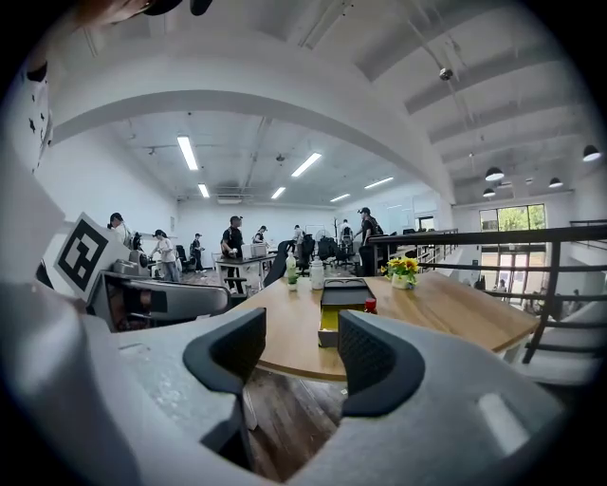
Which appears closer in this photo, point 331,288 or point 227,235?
point 331,288

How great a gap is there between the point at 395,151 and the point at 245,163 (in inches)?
149.24

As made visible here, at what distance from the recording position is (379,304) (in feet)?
1.81

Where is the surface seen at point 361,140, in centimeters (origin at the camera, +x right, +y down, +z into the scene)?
(68.4, -117.0, 139.9)

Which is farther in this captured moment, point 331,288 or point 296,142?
point 296,142

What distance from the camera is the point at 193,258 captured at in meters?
4.69

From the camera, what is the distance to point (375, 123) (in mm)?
1397

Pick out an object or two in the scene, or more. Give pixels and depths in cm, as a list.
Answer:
- bottle (370, 307): 37.8 cm

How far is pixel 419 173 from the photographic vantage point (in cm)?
212.0

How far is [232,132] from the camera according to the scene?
7.882 ft

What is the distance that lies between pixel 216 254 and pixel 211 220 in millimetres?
1364

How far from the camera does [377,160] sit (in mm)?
3897

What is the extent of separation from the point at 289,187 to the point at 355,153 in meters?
2.75

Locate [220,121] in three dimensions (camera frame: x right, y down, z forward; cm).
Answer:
(-154.5, -226.3, 199.6)

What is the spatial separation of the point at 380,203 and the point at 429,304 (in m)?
5.51

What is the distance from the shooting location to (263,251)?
2.72 metres

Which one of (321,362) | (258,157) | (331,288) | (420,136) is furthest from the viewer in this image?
(258,157)

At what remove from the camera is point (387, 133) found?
1522mm
